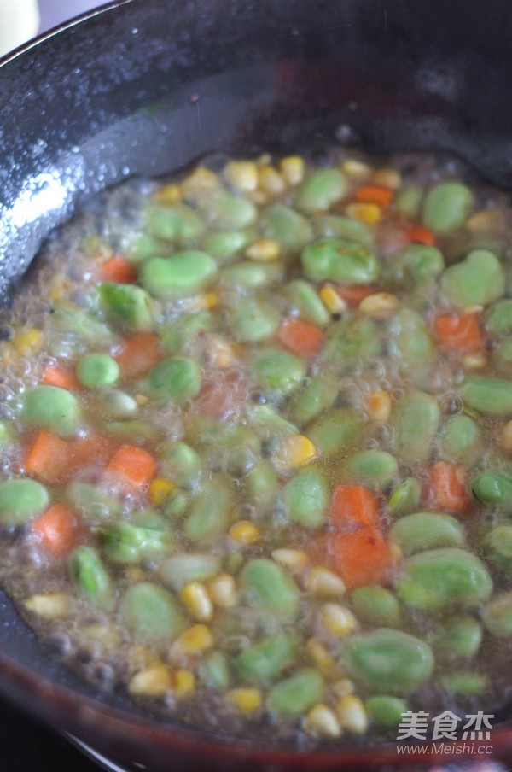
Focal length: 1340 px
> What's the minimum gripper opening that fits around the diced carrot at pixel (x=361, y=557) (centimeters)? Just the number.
1.5
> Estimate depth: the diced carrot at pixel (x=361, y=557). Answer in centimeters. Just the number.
31.3
